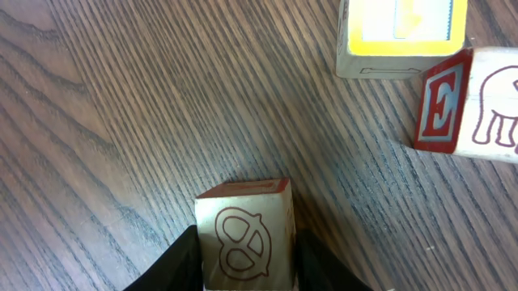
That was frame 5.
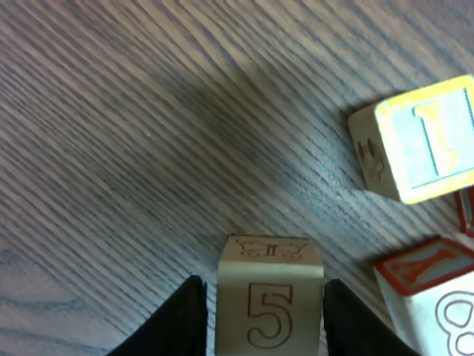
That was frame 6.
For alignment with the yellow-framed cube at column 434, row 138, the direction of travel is right.
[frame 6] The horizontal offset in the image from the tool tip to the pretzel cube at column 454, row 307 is 2.1 inches to the right.
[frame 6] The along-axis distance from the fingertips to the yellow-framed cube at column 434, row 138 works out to 0.5 inches.
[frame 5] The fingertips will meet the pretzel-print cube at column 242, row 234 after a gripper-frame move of 0.2 inches to the left, 0.3 inches up and 0.2 inches back.
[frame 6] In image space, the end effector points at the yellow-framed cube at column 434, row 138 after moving up.
